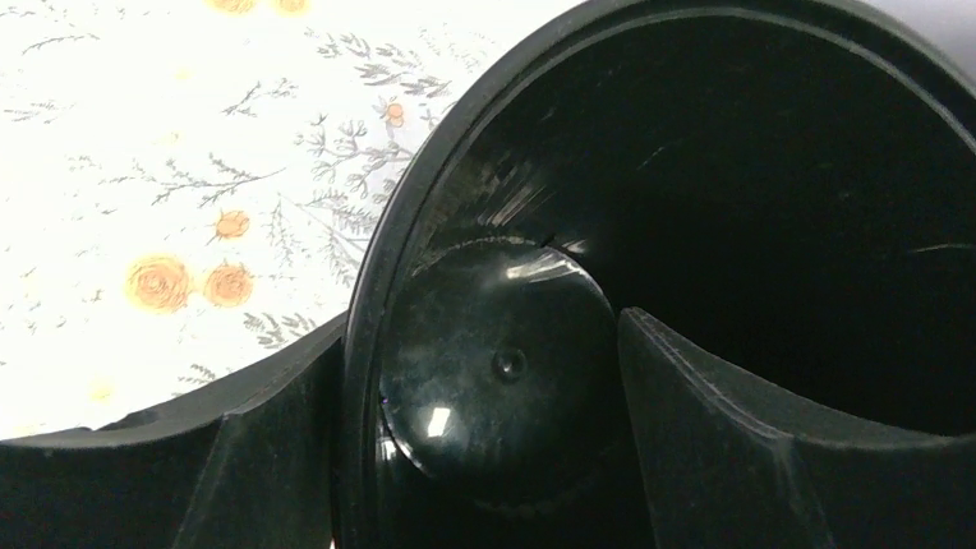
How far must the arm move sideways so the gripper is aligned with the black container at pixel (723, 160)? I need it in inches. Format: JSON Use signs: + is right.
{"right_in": 3.0}

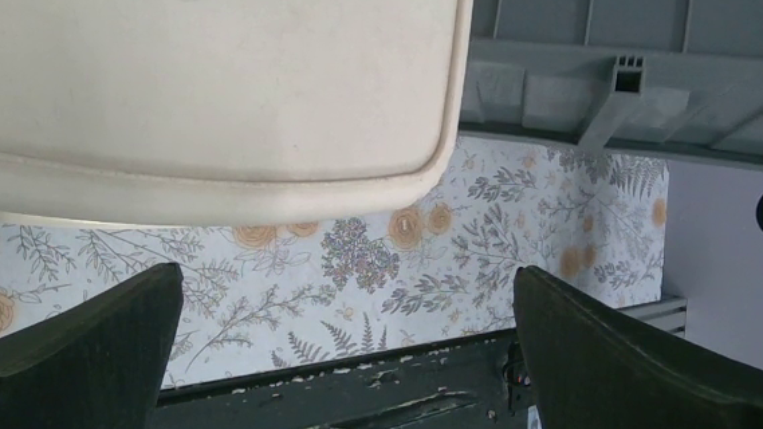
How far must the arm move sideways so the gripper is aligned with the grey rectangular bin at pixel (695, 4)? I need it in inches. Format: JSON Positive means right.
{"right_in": 8.5}

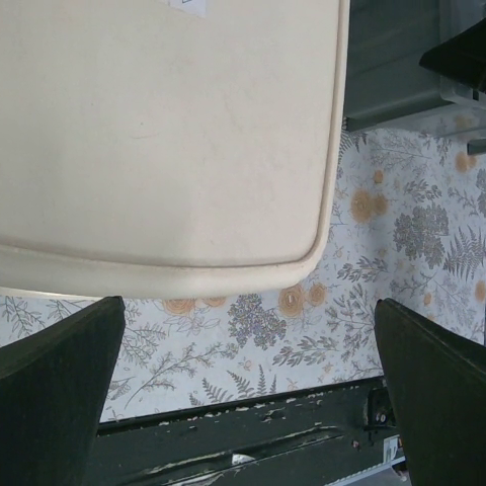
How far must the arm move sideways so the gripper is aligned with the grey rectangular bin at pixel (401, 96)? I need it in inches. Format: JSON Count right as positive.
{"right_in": 6.4}

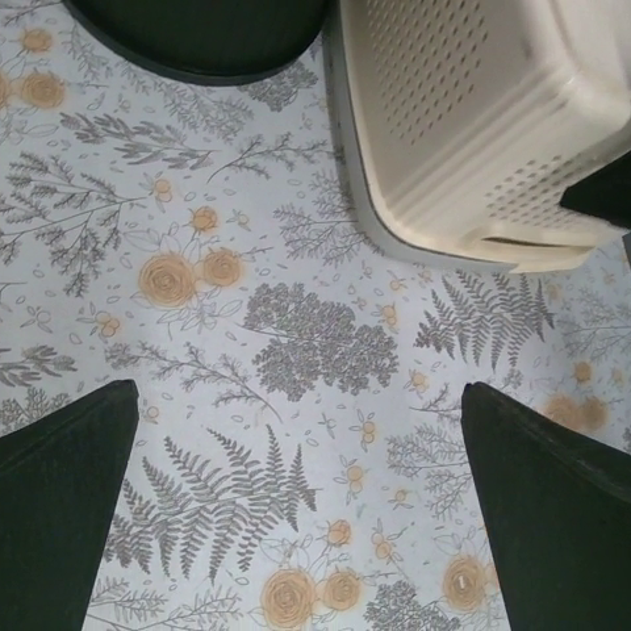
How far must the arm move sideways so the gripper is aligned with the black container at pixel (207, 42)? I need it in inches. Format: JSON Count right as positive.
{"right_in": -2.9}

